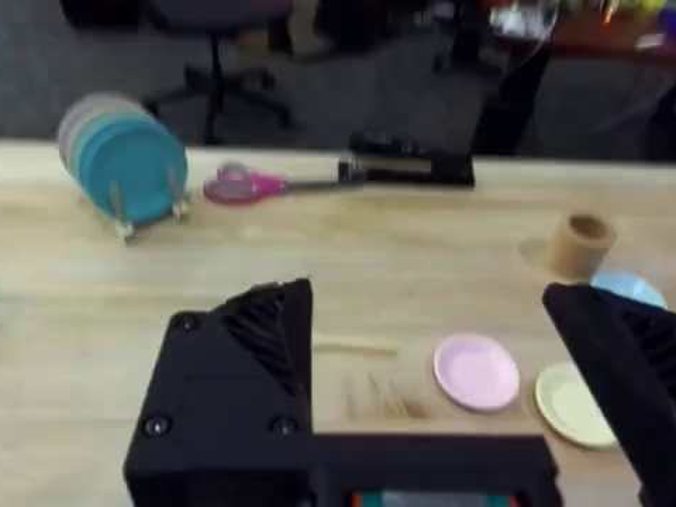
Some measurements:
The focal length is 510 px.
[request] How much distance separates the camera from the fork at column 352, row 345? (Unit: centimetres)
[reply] The camera is 50.2 centimetres from the fork at column 352, row 345.
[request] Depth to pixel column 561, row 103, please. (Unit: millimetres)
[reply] Roughly 2757 millimetres from the viewpoint.
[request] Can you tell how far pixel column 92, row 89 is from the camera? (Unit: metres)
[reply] 2.392 metres or so.
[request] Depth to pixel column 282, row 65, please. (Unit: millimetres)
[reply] About 2797 millimetres from the camera.
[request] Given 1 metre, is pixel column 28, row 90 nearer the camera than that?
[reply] No
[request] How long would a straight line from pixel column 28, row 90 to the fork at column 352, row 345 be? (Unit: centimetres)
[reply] Straight line: 248.2 centimetres.
